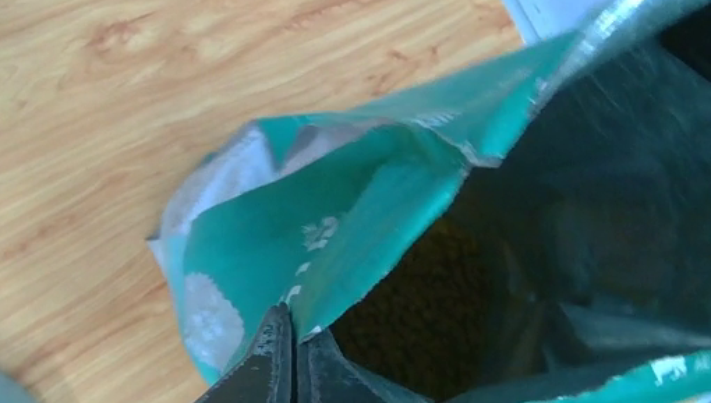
**Question:** Give me the depth of the spot at column 46, row 371. Roughly is fine. Reply in plain English.
**Answer:** Measured from the camera, the spot at column 46, row 371 is 393 millimeters away.

**Question:** Report the depth value at the spot at column 370, row 240. Roughly is fine. Reply in plain English.
**Answer:** The estimated depth of the spot at column 370, row 240 from the camera is 128 millimeters.

**Question:** Compare the spot at column 524, row 78 with the spot at column 152, row 10: which one is closer to the camera? Reply in plain English.
**Answer:** From the camera's viewpoint, the closer of the spot at column 524, row 78 and the spot at column 152, row 10 is the spot at column 524, row 78.

